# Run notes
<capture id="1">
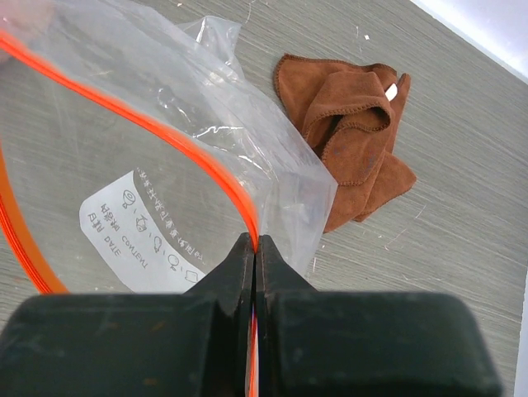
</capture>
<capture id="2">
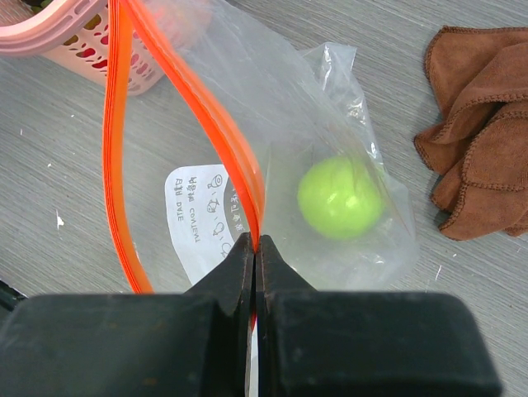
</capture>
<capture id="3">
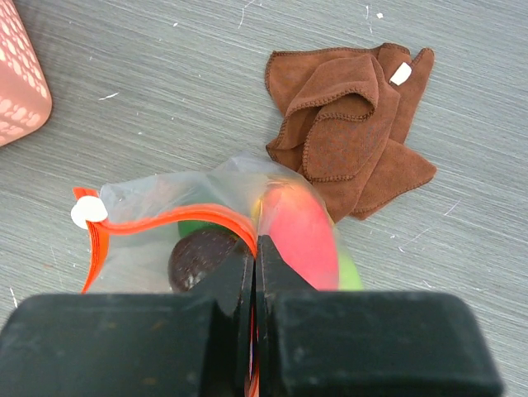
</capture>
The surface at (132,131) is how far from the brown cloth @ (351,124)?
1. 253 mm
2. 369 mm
1.
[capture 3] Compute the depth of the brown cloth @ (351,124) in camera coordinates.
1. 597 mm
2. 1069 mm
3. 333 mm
3.
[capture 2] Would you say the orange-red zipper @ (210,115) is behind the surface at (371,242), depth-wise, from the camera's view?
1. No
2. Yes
1.
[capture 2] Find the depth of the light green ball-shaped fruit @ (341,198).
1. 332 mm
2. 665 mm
1.
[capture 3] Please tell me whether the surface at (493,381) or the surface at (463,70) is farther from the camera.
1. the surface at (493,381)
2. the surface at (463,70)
2.
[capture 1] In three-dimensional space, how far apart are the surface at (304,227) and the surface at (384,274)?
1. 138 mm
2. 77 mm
1.
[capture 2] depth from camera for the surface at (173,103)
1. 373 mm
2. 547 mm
1.
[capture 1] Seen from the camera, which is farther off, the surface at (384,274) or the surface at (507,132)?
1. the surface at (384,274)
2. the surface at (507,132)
2.
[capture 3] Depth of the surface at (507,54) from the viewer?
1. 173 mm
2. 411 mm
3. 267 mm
2.
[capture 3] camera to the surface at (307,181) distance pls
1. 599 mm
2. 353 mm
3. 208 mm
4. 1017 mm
2.
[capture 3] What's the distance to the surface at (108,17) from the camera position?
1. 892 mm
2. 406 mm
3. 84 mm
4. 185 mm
2.
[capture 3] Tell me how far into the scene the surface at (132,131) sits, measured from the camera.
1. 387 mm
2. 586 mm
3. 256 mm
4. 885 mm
1.
